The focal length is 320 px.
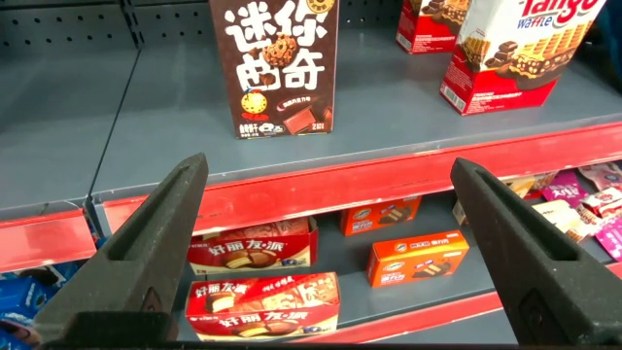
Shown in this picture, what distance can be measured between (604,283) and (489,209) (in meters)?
0.031

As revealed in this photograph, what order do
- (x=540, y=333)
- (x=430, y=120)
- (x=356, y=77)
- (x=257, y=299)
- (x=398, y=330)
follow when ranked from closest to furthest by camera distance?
1. (x=540, y=333)
2. (x=430, y=120)
3. (x=356, y=77)
4. (x=257, y=299)
5. (x=398, y=330)

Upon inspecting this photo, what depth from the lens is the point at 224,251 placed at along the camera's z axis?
0.597 metres

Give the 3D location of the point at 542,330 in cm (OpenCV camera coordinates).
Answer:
(5.5, 3.7, 7.5)

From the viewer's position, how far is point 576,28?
10.70 inches

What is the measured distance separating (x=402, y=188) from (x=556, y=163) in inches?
6.30

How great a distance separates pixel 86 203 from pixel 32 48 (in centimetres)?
32.4

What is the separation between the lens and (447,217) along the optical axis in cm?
73.5

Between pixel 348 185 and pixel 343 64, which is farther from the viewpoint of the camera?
pixel 343 64

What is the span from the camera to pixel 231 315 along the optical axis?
0.481 m

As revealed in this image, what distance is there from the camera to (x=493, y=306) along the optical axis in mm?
625

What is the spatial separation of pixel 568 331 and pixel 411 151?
230mm

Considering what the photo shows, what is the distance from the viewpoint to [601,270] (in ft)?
0.238

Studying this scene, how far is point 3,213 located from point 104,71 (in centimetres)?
22.3

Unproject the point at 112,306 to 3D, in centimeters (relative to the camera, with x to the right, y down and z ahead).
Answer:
(-4.0, 2.7, 6.3)

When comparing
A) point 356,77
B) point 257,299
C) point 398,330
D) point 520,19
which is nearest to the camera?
point 520,19

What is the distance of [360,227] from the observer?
2.274 feet

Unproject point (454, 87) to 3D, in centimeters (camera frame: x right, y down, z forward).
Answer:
(14.7, -8.9, 32.1)

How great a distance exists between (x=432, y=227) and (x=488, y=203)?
2.194ft

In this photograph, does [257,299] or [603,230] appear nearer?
[257,299]

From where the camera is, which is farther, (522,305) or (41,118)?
(41,118)

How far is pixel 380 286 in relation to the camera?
61.8cm

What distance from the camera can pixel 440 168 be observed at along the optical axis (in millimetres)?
289
